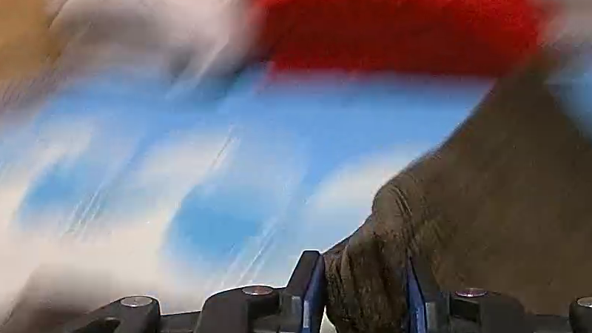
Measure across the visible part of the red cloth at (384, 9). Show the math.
Physical span ≈ 53.1 cm
Endpoints: (261, 14), (539, 3)
Apparent span = √((539 − 261)² + (14 − 3)²) = 278 px
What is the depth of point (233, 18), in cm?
112.6
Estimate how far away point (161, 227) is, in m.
0.644
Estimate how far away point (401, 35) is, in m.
0.997
